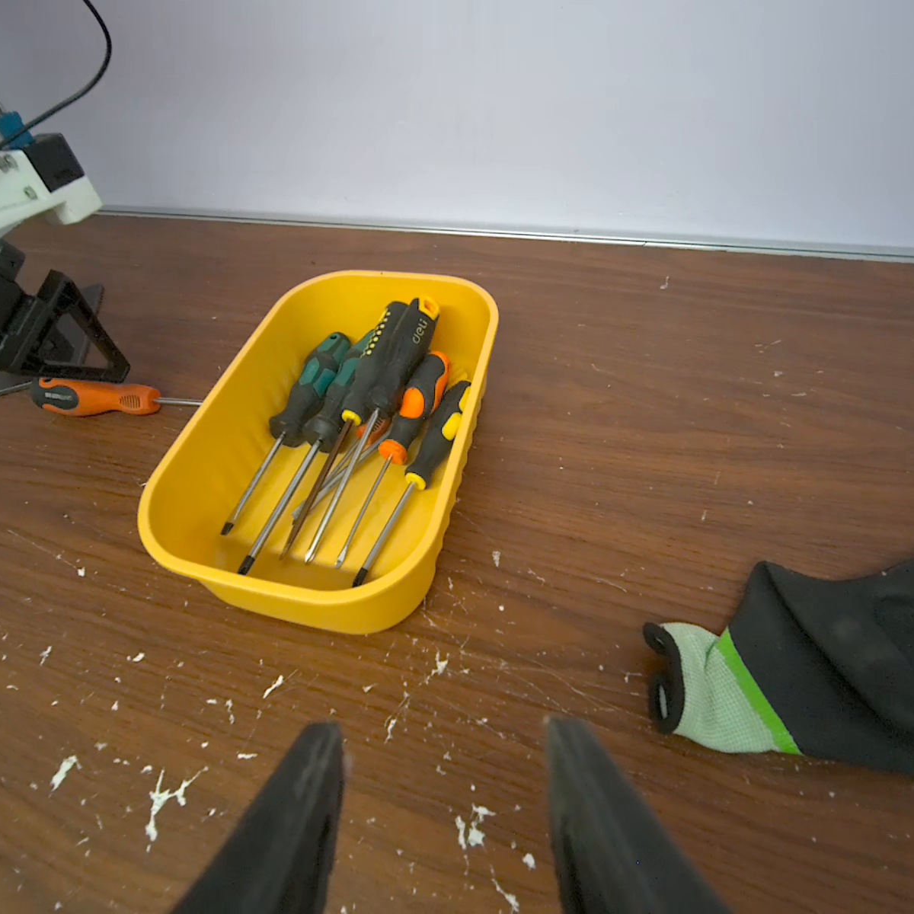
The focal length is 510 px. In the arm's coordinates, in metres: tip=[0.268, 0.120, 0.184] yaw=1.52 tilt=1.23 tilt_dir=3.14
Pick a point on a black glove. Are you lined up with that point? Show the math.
Black glove: pixel (902, 657)
Where the gripper would land if it went straight down: (484, 888)
Gap right in the picture ≈ 0.193 m
Gap up in the picture ≈ 0.075 m
Picture right, in the arm's axes = (cos(yaw), sin(yaw)) = (cos(1.52), sin(1.52)) = (0.051, 0.999)
Picture up, in the arm's axes = (-sin(yaw), cos(yaw)) = (-0.999, 0.051)
Move = gap right × picture right + gap up × picture up = 0.193 × (0.051, 0.999) + 0.075 × (-0.999, 0.051) = (-0.065, 0.197) m
Goal = tip + move = (0.268, 0.120) + (-0.065, 0.197) = (0.203, 0.317) m
Length of the move = √((-0.065)² + 0.197²) = 0.207 m
Lined up (within 0.02 m)? 0.207 ≥ 0.02, so no
